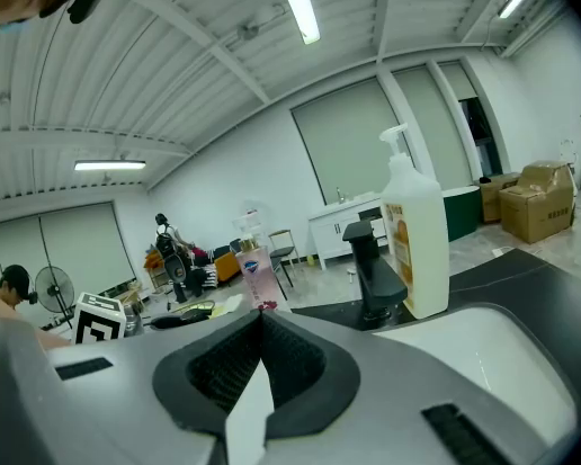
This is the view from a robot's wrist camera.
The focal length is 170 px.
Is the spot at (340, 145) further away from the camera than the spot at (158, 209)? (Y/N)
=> N
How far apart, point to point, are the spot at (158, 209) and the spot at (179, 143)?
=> 6.4 ft
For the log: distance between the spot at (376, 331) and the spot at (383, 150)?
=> 9.4 ft
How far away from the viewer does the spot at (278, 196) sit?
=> 9.3 ft
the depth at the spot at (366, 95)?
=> 7.3 ft
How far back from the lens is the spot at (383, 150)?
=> 7.8 ft
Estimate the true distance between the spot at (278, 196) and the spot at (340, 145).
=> 4.2 ft
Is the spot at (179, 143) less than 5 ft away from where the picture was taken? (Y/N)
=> N
